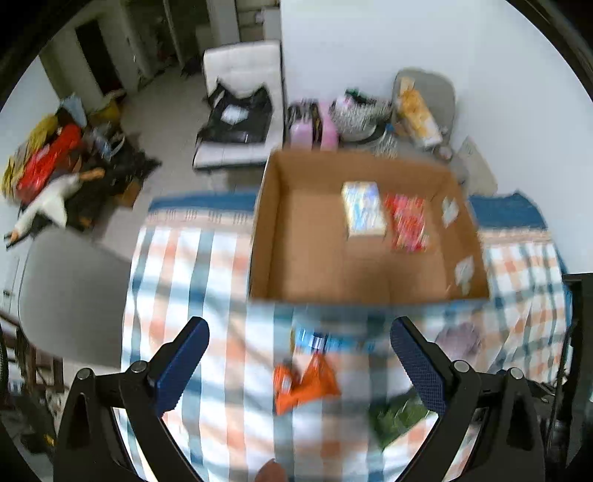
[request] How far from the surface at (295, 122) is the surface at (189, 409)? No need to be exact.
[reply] roughly 41 inches
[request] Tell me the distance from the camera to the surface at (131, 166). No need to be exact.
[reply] Estimated at 47 inches.
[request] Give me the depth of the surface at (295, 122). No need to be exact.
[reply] The depth is 36 inches.
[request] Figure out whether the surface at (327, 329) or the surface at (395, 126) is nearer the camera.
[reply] Should be the surface at (327, 329).
